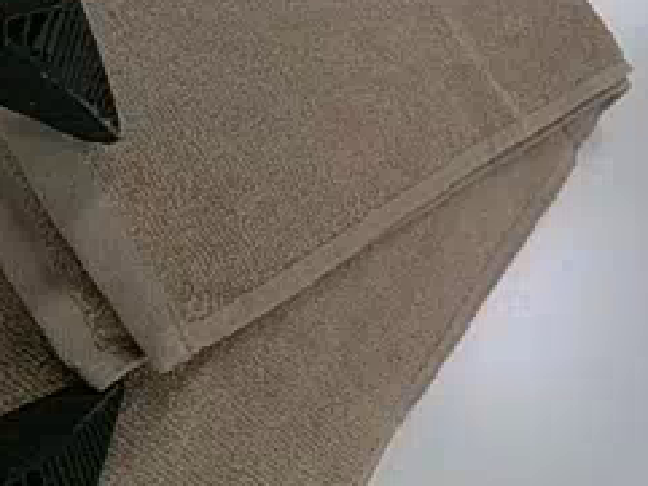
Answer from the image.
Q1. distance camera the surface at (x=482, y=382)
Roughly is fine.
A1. The surface at (x=482, y=382) lies at roughly 0.26 meters from the camera.

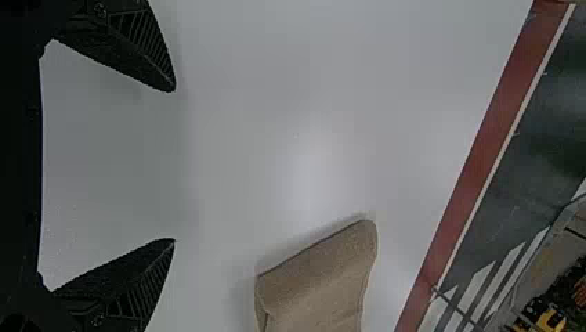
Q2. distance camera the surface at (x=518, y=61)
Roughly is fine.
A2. The surface at (x=518, y=61) lies at roughly 2.07 meters from the camera.

